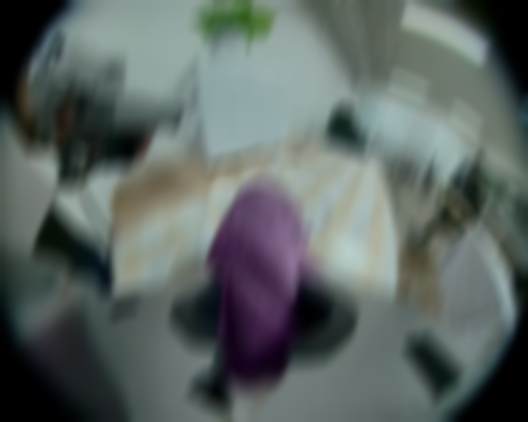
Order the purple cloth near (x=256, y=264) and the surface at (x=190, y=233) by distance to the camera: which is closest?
The purple cloth near (x=256, y=264).
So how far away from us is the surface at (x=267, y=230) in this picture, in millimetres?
Around 80mm.
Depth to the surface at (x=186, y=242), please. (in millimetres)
Around 141mm.
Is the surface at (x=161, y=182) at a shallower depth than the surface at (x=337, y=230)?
No.
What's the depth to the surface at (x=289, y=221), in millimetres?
Around 91mm.
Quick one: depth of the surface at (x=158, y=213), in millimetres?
Around 180mm.
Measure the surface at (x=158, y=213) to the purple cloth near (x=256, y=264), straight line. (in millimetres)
Around 210mm.
